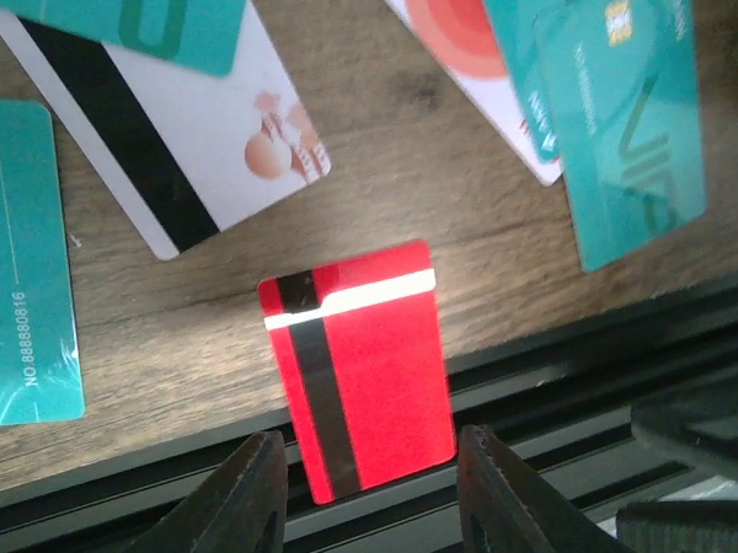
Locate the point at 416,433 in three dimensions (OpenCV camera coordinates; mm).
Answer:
(17, 56, 171)

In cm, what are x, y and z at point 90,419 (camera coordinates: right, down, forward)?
(-8.1, 4.2, 13.9)

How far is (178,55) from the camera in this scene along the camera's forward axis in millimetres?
118

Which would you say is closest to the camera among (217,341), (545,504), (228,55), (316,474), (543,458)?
(545,504)

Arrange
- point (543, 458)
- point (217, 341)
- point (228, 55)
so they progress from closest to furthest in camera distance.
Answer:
1. point (228, 55)
2. point (217, 341)
3. point (543, 458)

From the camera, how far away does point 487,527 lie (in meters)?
0.074

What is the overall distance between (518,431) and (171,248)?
14.3 cm

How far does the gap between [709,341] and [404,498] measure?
5.86 inches

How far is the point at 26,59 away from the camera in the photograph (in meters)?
0.110

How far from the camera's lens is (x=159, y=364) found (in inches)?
5.50

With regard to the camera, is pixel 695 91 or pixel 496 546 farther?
pixel 695 91

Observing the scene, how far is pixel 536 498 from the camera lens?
2.52 inches

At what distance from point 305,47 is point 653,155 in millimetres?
122

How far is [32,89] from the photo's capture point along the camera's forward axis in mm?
112

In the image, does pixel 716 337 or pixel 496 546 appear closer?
pixel 496 546

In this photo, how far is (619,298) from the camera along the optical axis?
7.09 inches

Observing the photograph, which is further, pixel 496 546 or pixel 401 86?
pixel 401 86

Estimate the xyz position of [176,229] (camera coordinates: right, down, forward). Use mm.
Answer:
(-52, -13, 130)

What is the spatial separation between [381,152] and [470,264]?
0.047 m

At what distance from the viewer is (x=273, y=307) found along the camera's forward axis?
0.144 m

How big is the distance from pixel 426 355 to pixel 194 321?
0.075 meters

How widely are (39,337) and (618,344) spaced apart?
203 mm

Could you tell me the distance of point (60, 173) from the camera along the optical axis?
0.119 metres
